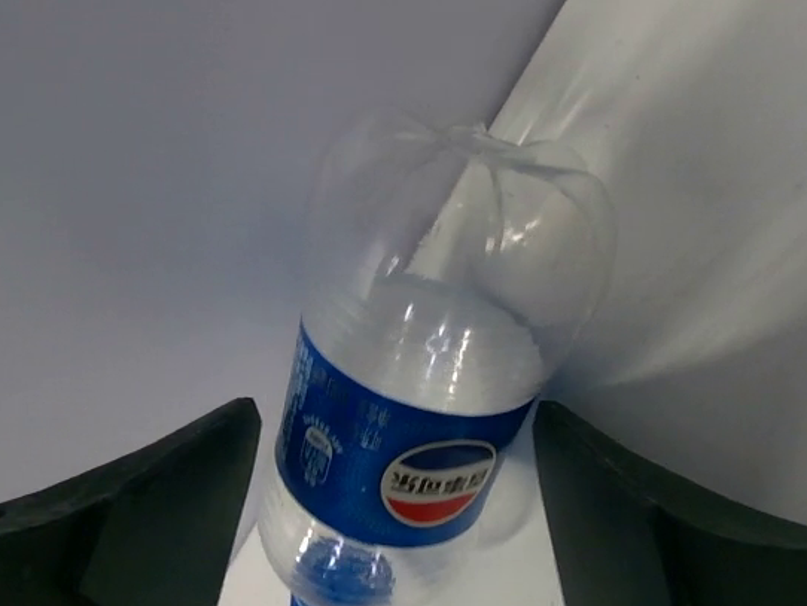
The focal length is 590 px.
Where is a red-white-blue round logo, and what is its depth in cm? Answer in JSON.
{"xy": [435, 480], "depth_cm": 12.4}
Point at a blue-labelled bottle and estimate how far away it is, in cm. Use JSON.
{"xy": [411, 237], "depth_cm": 11.5}
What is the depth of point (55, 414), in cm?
16.3
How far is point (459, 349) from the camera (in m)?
0.11
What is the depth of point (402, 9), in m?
0.12
